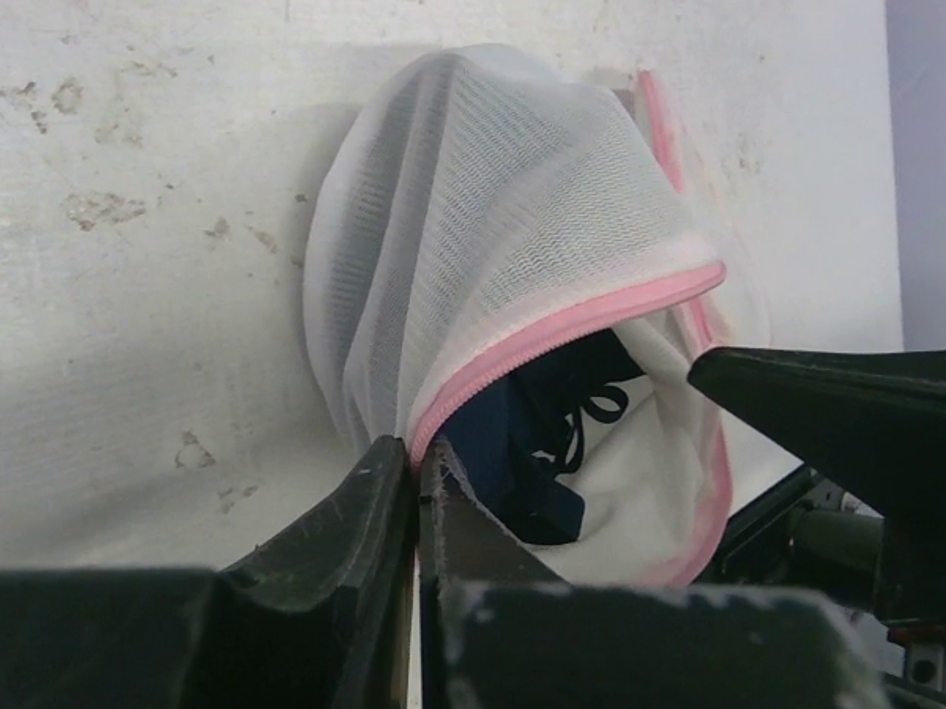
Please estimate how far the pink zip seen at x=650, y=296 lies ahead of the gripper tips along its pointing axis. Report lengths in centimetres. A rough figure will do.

2 cm

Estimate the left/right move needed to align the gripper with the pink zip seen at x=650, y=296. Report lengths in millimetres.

right 49 mm

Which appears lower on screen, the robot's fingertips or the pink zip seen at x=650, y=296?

the robot's fingertips

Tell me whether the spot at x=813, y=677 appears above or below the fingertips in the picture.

below

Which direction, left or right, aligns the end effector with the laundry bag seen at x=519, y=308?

right

